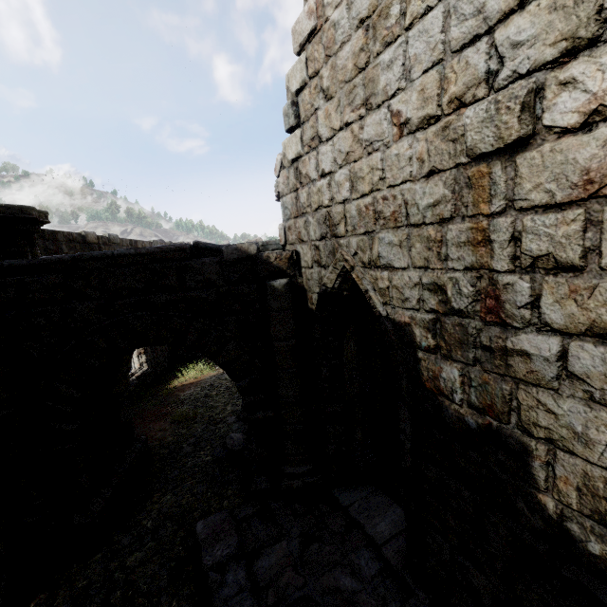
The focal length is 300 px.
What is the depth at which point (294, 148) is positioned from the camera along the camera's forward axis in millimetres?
4613

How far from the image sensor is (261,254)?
5039 millimetres

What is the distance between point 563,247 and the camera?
1918 mm

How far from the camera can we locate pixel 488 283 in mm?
2377

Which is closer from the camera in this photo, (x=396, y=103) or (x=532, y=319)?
(x=532, y=319)

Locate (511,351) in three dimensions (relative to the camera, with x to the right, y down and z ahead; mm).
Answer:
(1585, 365, 2311)

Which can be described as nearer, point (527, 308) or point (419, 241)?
point (527, 308)

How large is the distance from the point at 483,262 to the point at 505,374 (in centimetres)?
89

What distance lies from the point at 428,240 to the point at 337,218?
1511 mm

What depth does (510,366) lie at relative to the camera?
234 centimetres

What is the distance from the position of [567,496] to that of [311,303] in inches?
145

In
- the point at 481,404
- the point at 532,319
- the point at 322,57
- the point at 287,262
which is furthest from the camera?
the point at 287,262

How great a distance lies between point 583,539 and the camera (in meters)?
2.09

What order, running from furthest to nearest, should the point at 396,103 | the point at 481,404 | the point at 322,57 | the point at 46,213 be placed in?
1. the point at 46,213
2. the point at 322,57
3. the point at 396,103
4. the point at 481,404

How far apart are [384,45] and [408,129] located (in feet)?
2.84

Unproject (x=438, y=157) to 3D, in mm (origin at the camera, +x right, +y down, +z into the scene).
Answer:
(1149, -1238, 2580)

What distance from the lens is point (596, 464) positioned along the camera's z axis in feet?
6.42

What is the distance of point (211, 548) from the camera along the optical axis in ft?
14.9

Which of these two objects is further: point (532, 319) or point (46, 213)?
point (46, 213)

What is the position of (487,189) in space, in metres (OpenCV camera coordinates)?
(1.38, -0.85, 2.27)

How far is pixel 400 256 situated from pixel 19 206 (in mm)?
7031

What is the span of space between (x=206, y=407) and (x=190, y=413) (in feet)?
1.89

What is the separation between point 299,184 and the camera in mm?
4781
